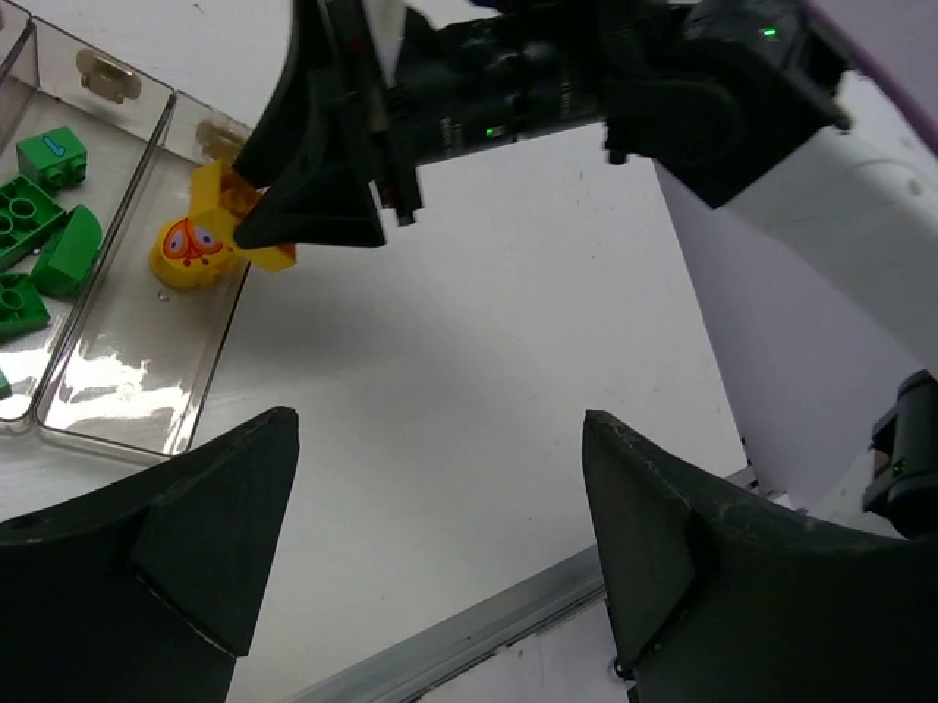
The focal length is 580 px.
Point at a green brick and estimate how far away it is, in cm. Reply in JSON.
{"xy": [66, 259], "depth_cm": 33.5}
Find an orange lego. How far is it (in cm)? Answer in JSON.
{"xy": [223, 196], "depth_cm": 29.4}
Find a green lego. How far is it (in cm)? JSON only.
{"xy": [50, 157], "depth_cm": 34.6}
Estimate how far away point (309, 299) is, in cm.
46.0
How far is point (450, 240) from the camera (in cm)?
55.9
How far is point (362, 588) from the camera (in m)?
0.43
